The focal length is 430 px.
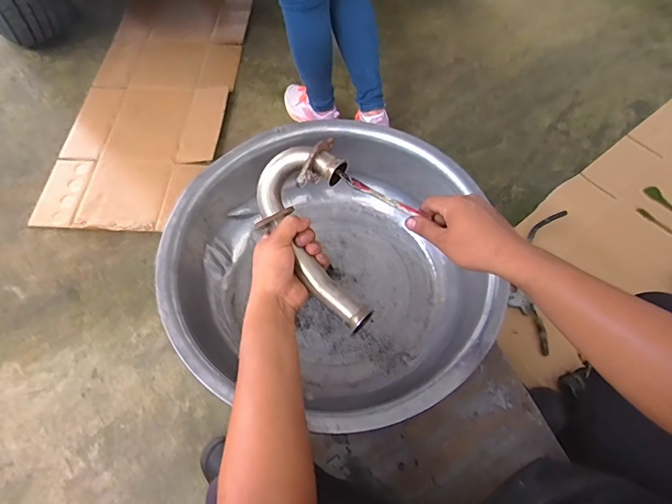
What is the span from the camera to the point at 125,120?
4.606 feet

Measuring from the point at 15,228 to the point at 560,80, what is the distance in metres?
1.83

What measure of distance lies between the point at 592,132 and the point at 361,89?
0.82 m

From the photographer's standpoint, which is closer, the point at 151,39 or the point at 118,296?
the point at 118,296

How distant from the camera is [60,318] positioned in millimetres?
1099

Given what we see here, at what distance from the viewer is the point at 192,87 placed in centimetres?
150.9

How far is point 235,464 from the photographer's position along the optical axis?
0.39 m

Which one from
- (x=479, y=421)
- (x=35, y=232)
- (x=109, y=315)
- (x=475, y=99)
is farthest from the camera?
(x=475, y=99)

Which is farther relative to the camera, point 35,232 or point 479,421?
point 35,232

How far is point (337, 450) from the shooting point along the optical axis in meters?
0.64

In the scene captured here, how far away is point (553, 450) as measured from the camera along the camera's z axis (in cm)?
63.6

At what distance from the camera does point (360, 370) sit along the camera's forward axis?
68.7 centimetres

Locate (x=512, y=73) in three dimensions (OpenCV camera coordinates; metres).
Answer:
(0.646, -0.652, 1.566)

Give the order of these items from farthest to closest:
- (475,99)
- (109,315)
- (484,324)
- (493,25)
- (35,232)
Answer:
(493,25) > (475,99) > (35,232) > (109,315) > (484,324)

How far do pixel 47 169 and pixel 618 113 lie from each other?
1.90 metres

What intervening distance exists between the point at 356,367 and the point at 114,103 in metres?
1.27

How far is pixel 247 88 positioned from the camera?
1.51 m

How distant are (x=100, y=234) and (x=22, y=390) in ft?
1.45

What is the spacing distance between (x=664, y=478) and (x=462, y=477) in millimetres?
242

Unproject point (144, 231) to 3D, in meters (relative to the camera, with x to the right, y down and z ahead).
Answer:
(-0.557, -0.059, 1.236)

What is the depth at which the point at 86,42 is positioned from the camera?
1.60m

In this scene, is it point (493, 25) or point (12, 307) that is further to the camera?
point (493, 25)

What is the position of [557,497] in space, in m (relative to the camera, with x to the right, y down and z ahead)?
(0.223, 0.248, 0.432)
